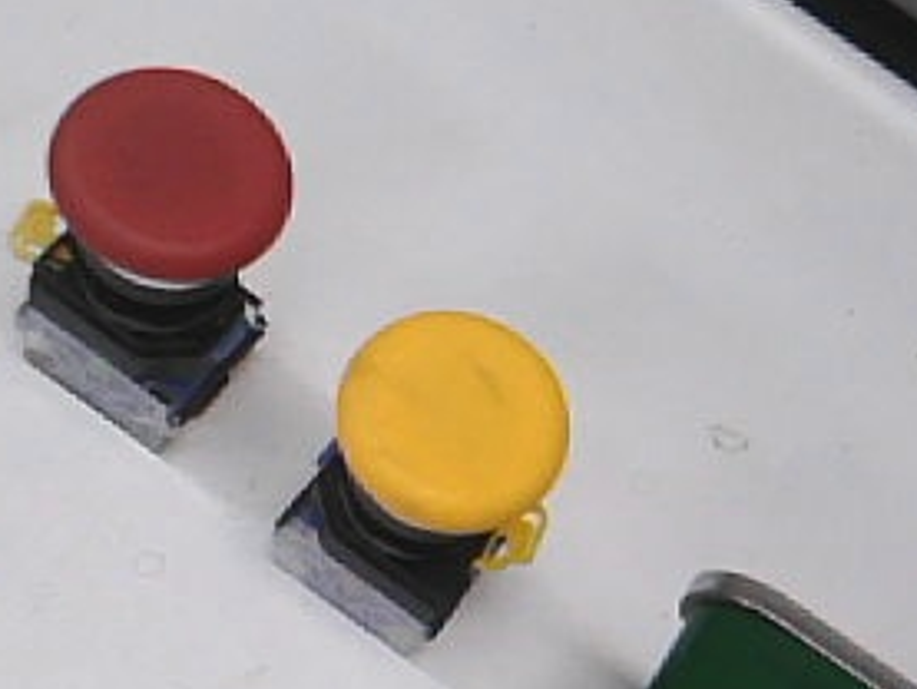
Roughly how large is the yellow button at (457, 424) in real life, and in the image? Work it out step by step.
Actual size ≈ 3.7 cm
Edge pixels: (339, 424), (567, 424)
Apparent size = 567 − 339 = 228 px
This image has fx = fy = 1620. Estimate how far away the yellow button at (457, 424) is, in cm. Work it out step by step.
Depth = focal length × actual size / apparent size = 1620 × 3.7 / 228 = 26.3 cm
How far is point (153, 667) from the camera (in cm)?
30.5
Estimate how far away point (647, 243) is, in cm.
37.4
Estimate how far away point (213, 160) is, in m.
0.265
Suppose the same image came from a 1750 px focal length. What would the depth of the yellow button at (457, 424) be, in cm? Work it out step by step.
Depth = focal length × actual size / apparent size = 1750 × 3.7 / 228 = 28.4 cm
